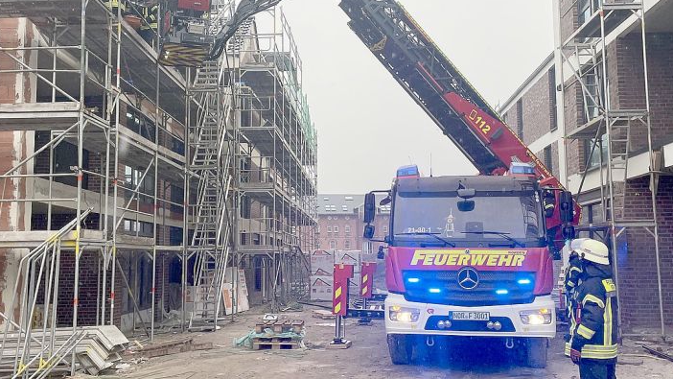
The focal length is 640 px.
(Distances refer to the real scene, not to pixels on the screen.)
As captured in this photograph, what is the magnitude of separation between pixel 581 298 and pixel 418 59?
7829 mm

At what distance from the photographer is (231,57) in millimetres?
19303

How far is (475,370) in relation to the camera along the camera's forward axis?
9.39 meters

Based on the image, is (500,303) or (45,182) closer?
(500,303)

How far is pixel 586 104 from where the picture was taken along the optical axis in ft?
45.6

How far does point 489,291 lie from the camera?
8.84 metres

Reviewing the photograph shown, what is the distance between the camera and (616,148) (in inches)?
552

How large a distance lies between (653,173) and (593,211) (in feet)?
11.9

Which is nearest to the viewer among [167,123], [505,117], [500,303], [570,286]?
[570,286]

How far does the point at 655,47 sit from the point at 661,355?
22.3 feet

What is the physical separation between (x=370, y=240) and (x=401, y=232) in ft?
1.64

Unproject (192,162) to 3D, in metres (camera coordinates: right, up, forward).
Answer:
(-3.81, 0.71, 16.90)

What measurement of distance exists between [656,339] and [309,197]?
82.7 ft

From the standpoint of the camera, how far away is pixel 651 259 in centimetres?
1343

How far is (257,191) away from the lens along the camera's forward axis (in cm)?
2014

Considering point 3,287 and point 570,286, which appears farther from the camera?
point 3,287

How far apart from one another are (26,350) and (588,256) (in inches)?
284

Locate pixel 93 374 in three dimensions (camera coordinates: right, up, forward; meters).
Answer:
(-3.50, -2.66, 9.22)

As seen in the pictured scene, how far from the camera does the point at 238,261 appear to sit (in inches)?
731

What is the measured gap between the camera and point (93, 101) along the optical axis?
14269 millimetres

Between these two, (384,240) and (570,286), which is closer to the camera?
(570,286)

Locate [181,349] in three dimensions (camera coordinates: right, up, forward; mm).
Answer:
(-2765, -2858, 11452)

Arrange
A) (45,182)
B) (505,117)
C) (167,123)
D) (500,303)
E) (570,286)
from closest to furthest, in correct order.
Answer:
1. (570,286)
2. (500,303)
3. (45,182)
4. (167,123)
5. (505,117)
